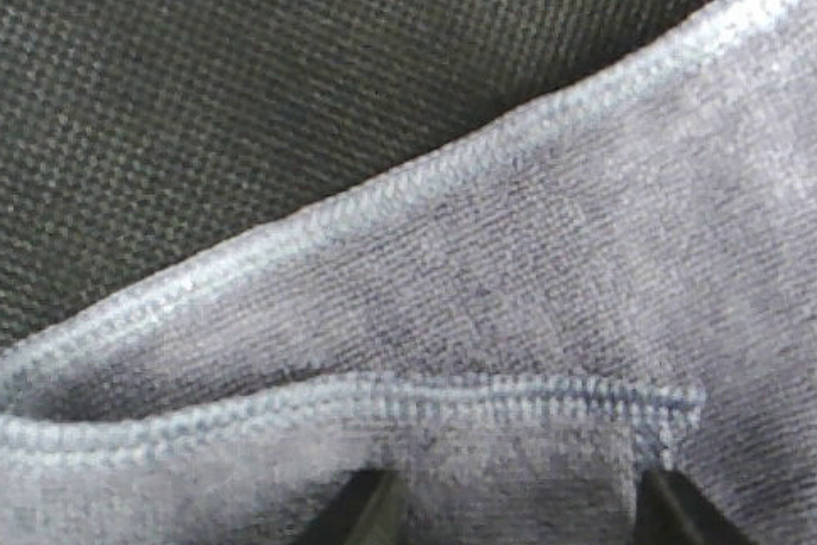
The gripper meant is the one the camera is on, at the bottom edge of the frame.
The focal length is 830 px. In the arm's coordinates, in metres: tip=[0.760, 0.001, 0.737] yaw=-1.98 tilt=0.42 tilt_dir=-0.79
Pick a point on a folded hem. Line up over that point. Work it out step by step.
Folded hem: pixel (489, 396)
Where the gripper would land: (513, 523)
Error right in the picture: about -0.004 m
Error up in the picture: about 0.019 m
Picture right, in the arm's axes = (cos(yaw), sin(yaw)) = (cos(-1.98), sin(-1.98)) = (-0.398, -0.917)
Picture up, in the arm's axes = (-sin(yaw), cos(yaw)) = (0.917, -0.398)
Move = error right * picture right + error up * picture up = -0.004 * (-0.398, -0.917) + 0.019 * (0.917, -0.398) = (0.019, -0.004) m
New position = tip + move = (0.760, 0.001) + (0.019, -0.004) = (0.779, -0.003) m
Distance to move = sqrt(0.019^2 + (-0.004)^2) = 0.019 m
Already lined up (within 0.02 m)? 0.019 < 0.02, so yes
